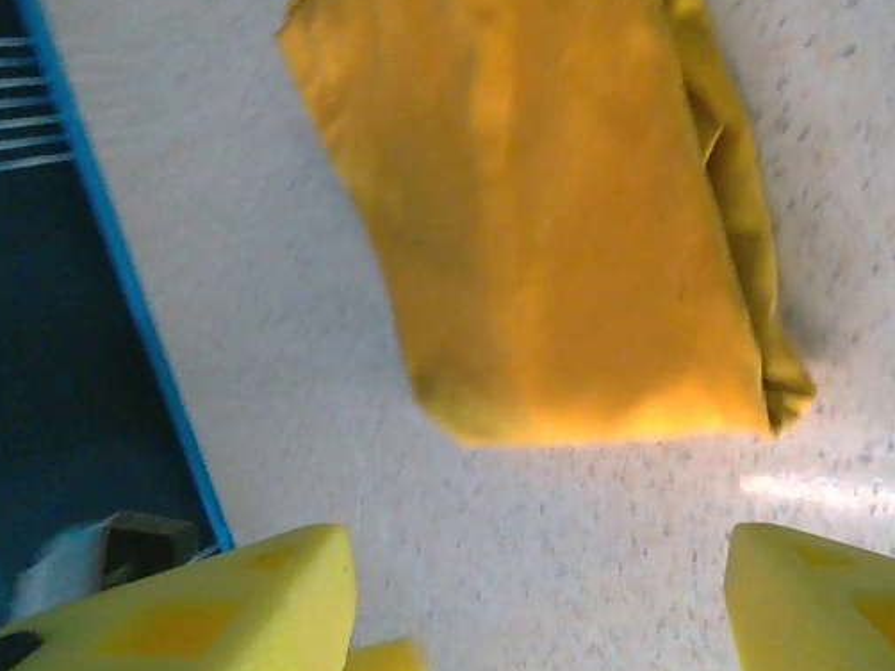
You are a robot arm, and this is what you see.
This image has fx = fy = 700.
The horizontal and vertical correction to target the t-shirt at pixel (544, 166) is 3 mm to the right and 8 mm up.
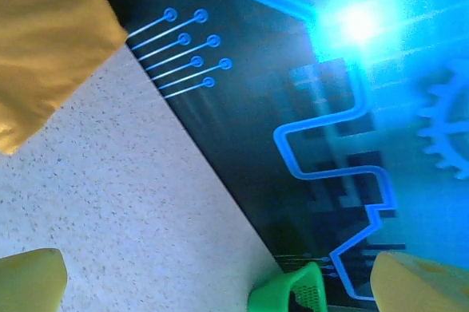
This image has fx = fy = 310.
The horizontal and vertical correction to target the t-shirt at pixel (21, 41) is 185 mm to the left and 34 mm up.
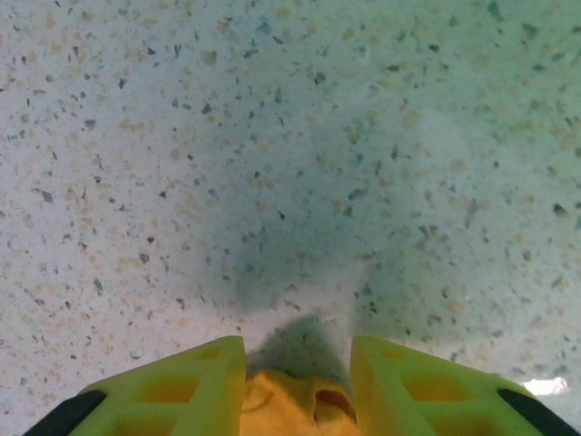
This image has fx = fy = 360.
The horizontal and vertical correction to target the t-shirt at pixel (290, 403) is 2 mm to the left and 18 mm down.
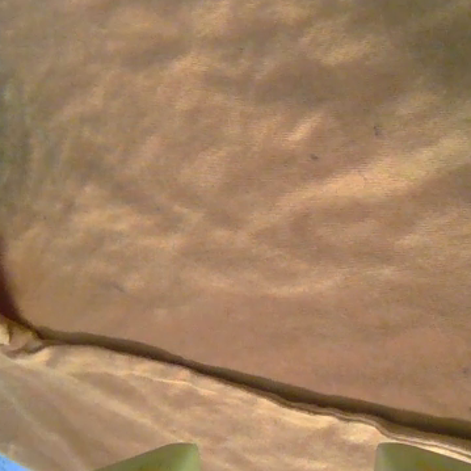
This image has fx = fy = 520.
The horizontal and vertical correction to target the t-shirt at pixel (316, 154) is 10 mm to the right and 36 mm up.
